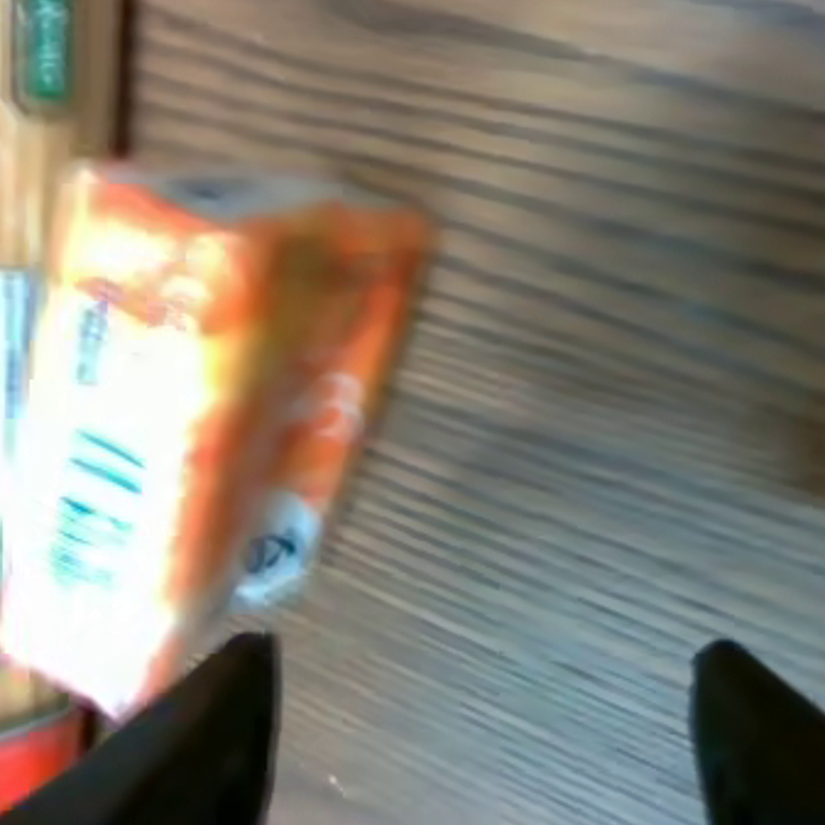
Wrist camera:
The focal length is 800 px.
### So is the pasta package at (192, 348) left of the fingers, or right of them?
left

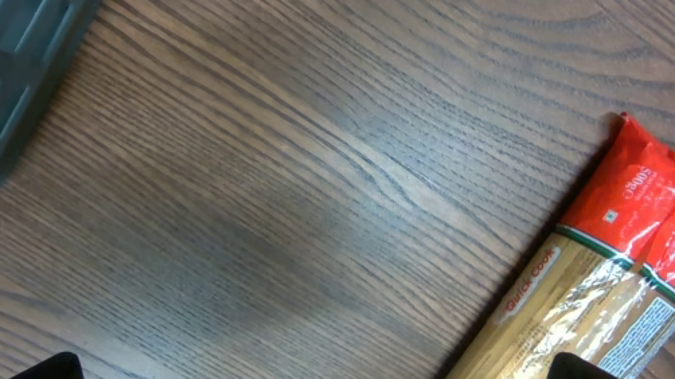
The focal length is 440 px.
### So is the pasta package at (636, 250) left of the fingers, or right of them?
right

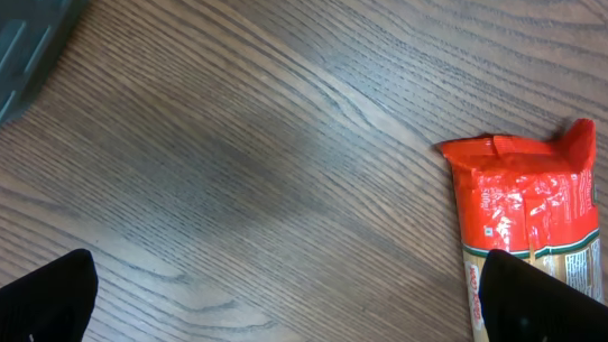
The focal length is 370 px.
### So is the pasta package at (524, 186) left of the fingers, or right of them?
right

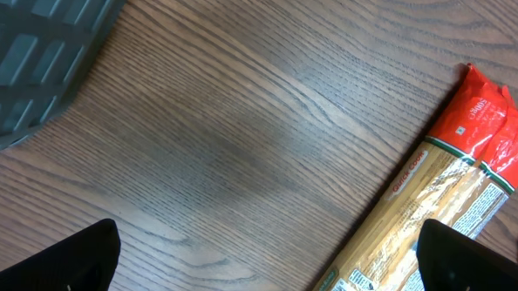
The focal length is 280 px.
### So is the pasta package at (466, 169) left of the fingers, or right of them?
right

